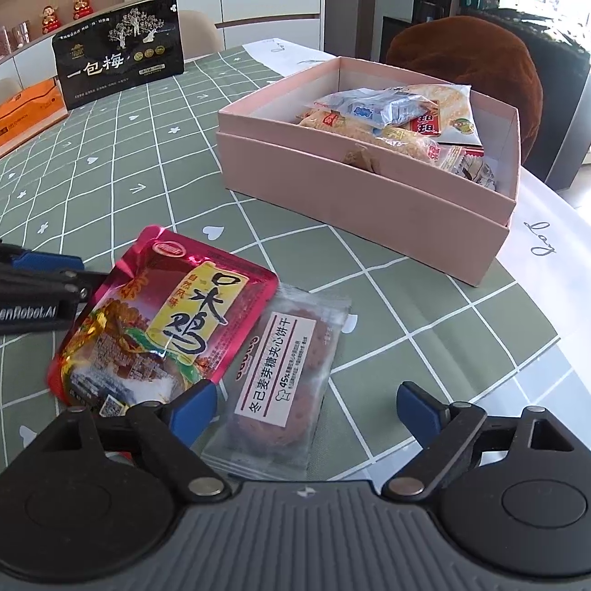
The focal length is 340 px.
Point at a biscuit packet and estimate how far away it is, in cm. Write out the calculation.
Position in the image: (275, 382)
Edges: (229, 370), (323, 395)
Span in the image = sqrt((323 - 229)^2 + (395 - 370)^2) = 97 px
Physical span: about 4.9 cm
Distance from the camera = focal length * physical span / span in the image = 340 * 4.9 / 97 = 17.2 cm
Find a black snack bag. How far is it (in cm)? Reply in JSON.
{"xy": [123, 48], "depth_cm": 39.6}
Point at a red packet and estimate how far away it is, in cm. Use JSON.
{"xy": [169, 318], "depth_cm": 16.4}
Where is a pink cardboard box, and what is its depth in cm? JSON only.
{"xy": [429, 214], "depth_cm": 17.7}
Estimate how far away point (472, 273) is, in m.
0.190
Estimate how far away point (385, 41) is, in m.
1.689
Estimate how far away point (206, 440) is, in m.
0.146
